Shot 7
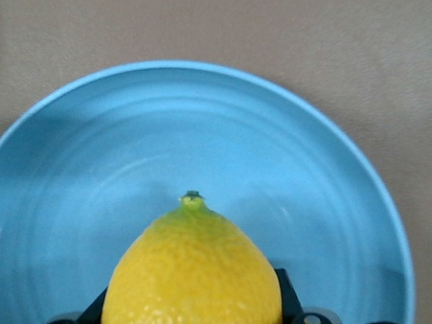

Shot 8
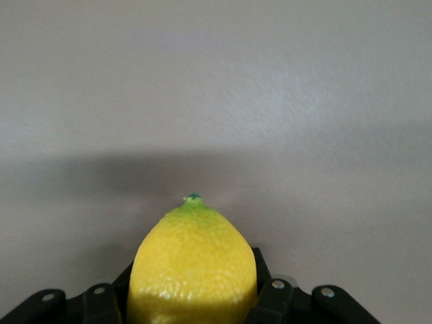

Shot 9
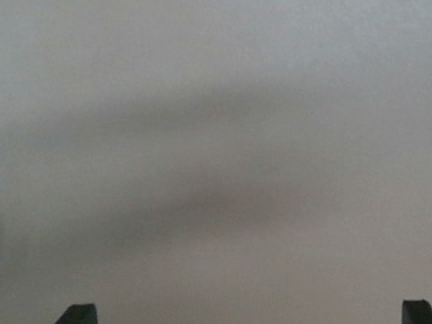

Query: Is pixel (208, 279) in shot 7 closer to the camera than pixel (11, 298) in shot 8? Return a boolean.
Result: True
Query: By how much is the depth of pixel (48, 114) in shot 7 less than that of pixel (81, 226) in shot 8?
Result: 24 mm
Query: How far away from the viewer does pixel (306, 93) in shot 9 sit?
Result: ~451 mm
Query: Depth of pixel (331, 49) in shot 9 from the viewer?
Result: ~439 mm
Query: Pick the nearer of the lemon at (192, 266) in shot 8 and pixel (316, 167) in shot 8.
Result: The lemon at (192, 266) in shot 8
